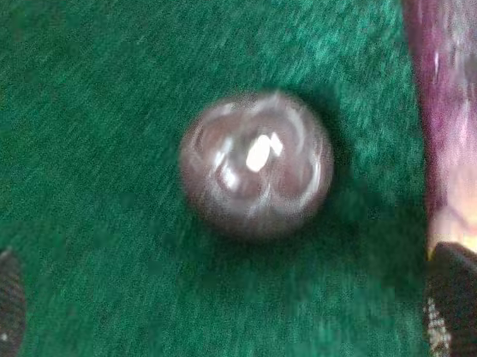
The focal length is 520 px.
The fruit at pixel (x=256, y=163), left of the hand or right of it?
right
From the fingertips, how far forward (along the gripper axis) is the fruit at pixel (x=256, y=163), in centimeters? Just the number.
6.4
